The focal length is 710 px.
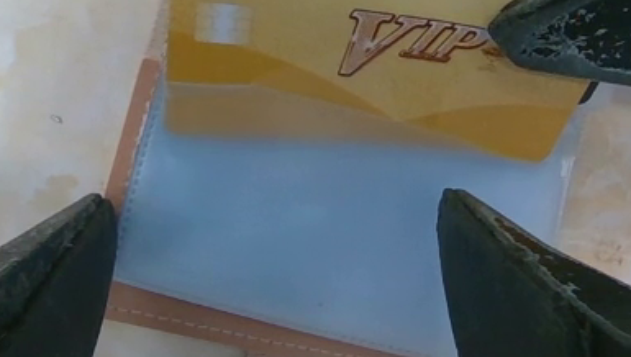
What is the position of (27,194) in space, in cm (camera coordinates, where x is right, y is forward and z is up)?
(-6.1, 14.9, -0.3)

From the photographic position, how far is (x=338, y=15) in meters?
0.131

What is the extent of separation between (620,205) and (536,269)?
0.310 ft

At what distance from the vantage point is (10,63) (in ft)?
0.459

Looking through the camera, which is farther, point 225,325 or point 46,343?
point 225,325

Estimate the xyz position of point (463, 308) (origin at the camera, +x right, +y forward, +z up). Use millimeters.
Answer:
(27, 133, -24)

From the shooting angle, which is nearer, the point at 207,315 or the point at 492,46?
the point at 492,46

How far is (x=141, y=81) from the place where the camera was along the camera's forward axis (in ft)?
0.483

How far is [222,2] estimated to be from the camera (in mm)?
127

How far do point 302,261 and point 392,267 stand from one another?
2.1 centimetres

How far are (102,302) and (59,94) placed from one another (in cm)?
4.3

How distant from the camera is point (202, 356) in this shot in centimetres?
17.0

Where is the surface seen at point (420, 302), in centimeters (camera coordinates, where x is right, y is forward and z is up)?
(2.4, 16.7, -2.8)

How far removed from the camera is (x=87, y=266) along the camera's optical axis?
13.0 cm

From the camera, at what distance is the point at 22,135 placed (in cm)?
14.5

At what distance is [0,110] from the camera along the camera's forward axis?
0.142 m

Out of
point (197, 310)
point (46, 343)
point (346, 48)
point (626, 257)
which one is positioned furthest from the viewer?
point (626, 257)

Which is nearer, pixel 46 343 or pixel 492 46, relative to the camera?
pixel 46 343

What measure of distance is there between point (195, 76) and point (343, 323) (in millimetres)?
66

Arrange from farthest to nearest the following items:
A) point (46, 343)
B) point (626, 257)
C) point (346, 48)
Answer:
point (626, 257), point (346, 48), point (46, 343)

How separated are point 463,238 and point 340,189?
35 mm

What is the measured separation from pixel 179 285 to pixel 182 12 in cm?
6.2

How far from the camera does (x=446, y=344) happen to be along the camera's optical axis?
0.173 metres
